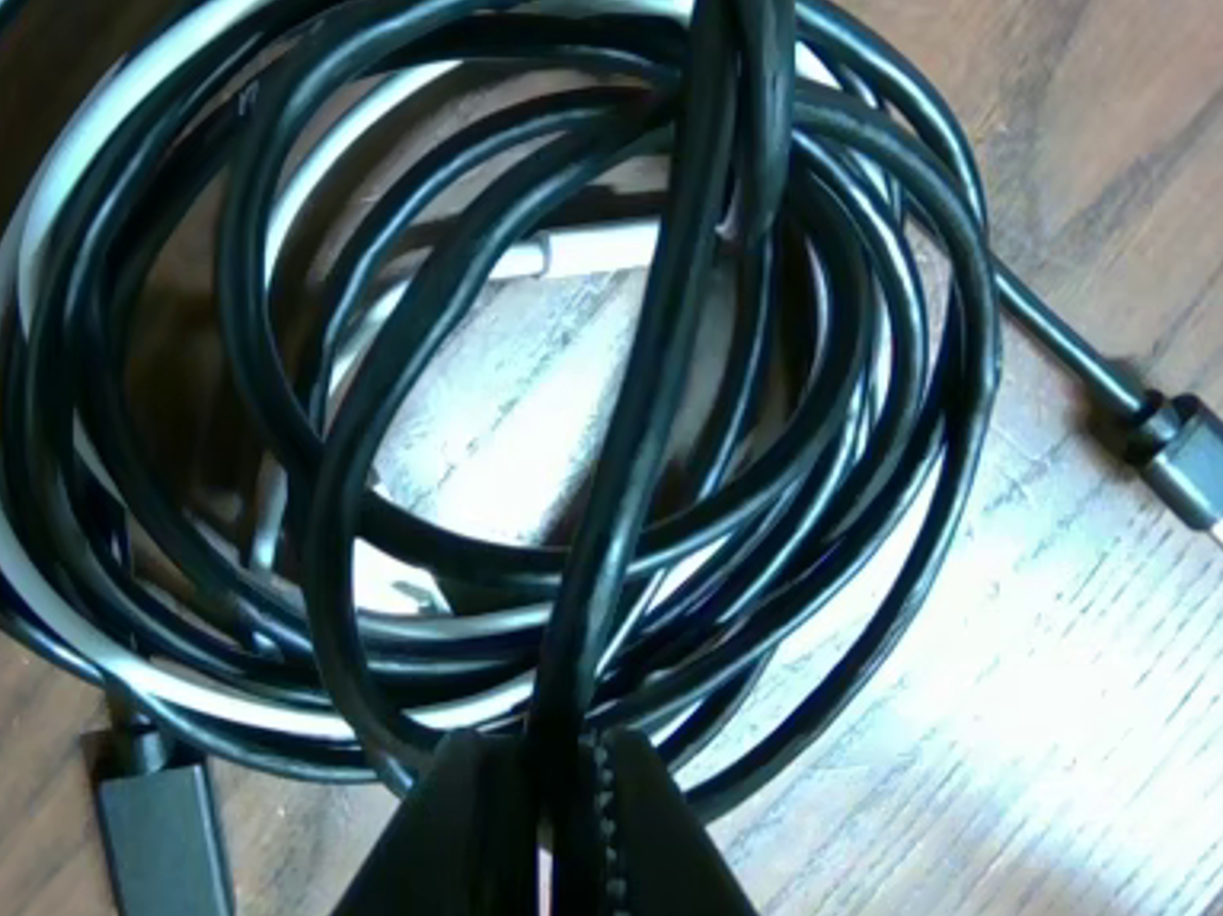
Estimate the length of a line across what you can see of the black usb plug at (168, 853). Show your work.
Physical span ≈ 1.4 cm
Opposite edges: (111, 866), (220, 843)
Apparent span = √((220 - 111)² + (866 - 843)²) = 111 px
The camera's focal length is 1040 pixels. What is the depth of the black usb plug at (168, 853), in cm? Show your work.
Depth = focal length · physical span / apparent span = 1040 · 1.4 / 111 = 13.1 cm
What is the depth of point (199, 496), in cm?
13.1
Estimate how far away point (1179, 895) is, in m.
0.21
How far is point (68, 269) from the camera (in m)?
0.10
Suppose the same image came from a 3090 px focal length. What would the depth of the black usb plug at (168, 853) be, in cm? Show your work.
Depth = focal length · physical span / apparent span = 3090 · 1.4 / 111 = 39.0 cm
